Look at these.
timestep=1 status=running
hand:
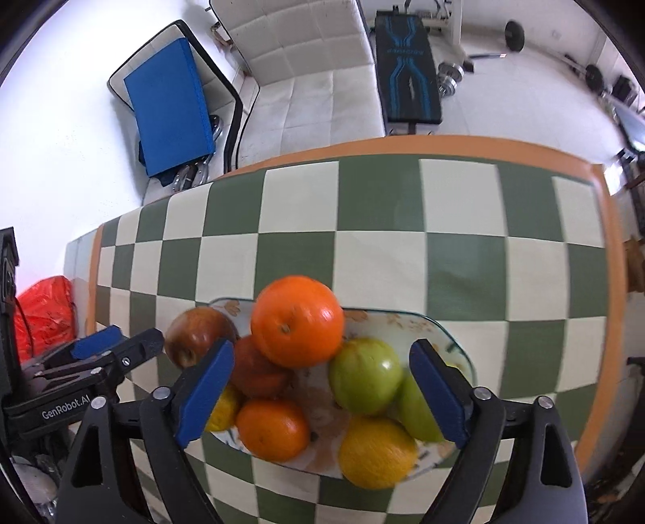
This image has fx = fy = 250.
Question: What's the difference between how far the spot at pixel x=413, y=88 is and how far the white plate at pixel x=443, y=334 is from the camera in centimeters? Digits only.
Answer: 67.2

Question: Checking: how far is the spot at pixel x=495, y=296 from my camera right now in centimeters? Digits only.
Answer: 17.7

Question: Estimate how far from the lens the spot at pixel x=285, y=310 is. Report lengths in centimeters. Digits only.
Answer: 14.7

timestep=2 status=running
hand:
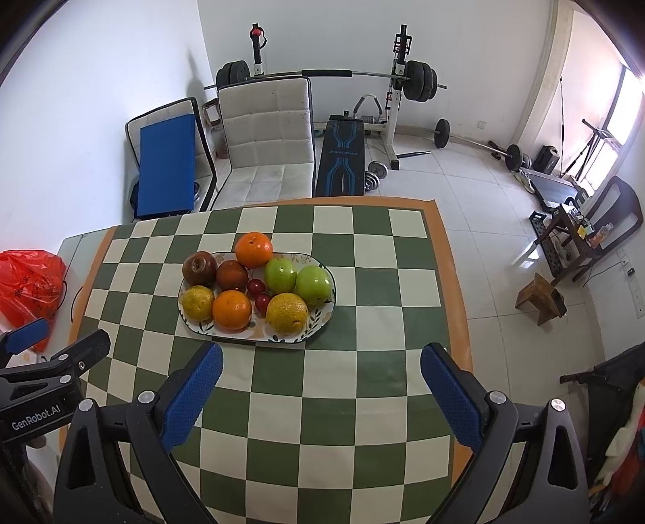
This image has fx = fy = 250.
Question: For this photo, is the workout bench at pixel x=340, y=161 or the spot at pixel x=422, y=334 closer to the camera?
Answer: spot at pixel x=422, y=334

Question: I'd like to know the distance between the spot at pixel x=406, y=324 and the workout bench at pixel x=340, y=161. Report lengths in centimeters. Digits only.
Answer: 137.6

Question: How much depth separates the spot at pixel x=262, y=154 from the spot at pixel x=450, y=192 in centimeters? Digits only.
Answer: 57.0

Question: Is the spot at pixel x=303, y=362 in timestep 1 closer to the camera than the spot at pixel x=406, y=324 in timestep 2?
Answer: Yes

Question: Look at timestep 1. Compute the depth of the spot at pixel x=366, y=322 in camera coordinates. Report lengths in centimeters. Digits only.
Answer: 18.6

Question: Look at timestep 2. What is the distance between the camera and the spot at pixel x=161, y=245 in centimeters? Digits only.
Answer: 48.9

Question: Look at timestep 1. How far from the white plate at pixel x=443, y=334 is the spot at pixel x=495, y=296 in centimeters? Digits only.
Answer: 6.9

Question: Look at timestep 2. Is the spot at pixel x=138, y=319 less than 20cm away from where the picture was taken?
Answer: No

